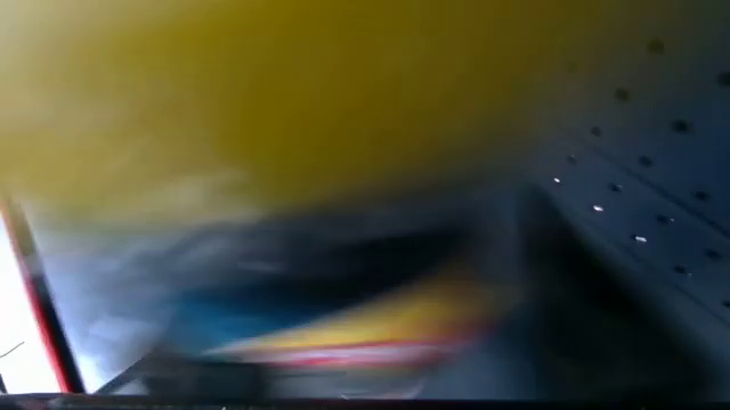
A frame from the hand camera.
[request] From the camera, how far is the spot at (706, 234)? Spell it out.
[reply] seventeen centimetres
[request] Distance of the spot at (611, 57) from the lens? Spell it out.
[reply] sixteen centimetres
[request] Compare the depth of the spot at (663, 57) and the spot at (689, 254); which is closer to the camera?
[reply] the spot at (663, 57)
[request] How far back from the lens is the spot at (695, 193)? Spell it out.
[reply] seventeen centimetres
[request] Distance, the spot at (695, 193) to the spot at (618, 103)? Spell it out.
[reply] five centimetres
